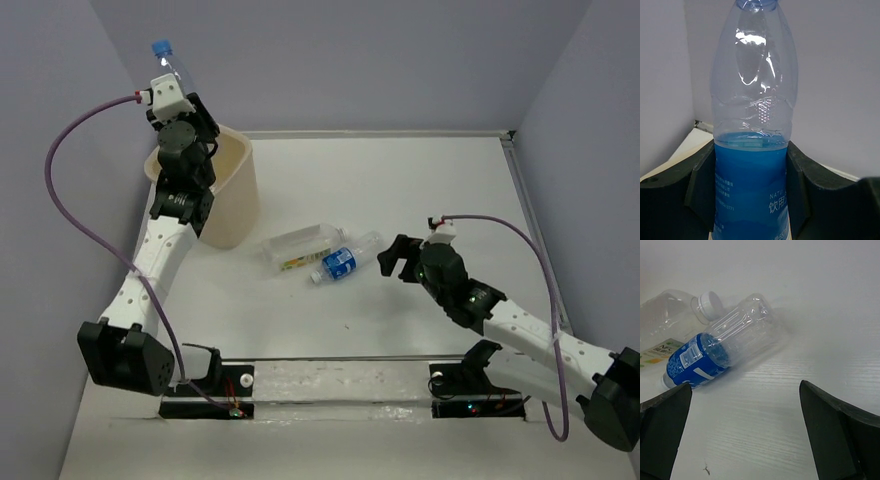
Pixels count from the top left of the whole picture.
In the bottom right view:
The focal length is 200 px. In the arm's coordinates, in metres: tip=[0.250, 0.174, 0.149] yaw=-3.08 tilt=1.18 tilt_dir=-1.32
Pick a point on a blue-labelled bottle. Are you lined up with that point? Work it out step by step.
Blue-labelled bottle: at (721, 347)
Spot straight below the gripper: (789, 398)
Gap right in the picture ≈ -0.071 m
Gap up in the picture ≈ 0.065 m
Picture right, in the arm's axes = (cos(yaw), sin(yaw)) = (cos(-3.08), sin(-3.08)) = (-0.998, -0.062)
Picture up, in the arm's axes = (-sin(yaw), cos(yaw)) = (0.062, -0.998)
Move = gap right · picture right + gap up · picture up = -0.071 · (-0.998, -0.062) + 0.065 · (0.062, -0.998) = (0.075, -0.060) m
New position = tip + move = (0.250, 0.174) + (0.075, -0.060) = (0.325, 0.114) m
Length of the move = √(0.075² + (-0.060)²) = 0.096 m
Lined up (within 0.02 m)? 0.096 ≥ 0.02, so no
